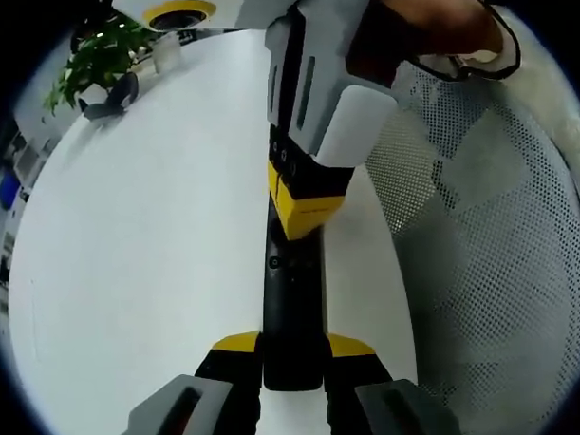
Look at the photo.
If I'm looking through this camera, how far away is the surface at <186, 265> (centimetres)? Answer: 14.2 centimeters
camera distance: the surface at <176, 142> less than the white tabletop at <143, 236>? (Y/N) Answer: N
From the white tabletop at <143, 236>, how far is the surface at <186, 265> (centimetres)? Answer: 6.1 centimeters
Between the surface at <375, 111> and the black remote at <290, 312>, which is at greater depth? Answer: The black remote at <290, 312>
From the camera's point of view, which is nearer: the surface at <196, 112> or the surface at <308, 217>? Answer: The surface at <308, 217>
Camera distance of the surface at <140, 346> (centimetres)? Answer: 10.6 centimeters
